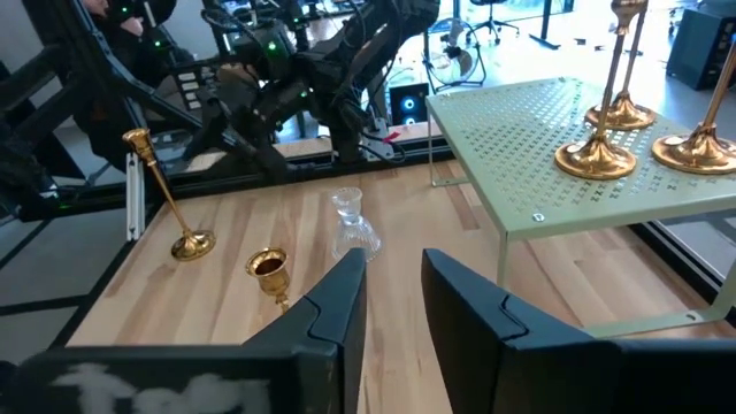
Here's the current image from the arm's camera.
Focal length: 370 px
**Question:** Give the depth of pixel (337, 247) relative to the camera.
**Answer:** 52.4 centimeters

**Question:** How far apart are pixel (507, 52) and pixel (518, 232) in real space, point to point?
**Answer:** 394.2 centimeters

**Question:** So which is further, pixel (507, 52) or pixel (685, 150)?
**Answer:** Pixel (507, 52)

**Question:** How far is pixel (685, 150) located from pixel (175, 17)?
**Answer:** 201.0 centimeters

**Question:** Quick one: pixel (238, 48) or pixel (175, 17), which is farther out from the camera?
**Answer:** Pixel (175, 17)

**Question:** Estimate the true distance between pixel (238, 48) and pixel (247, 304).
**Answer:** 34.2 centimeters

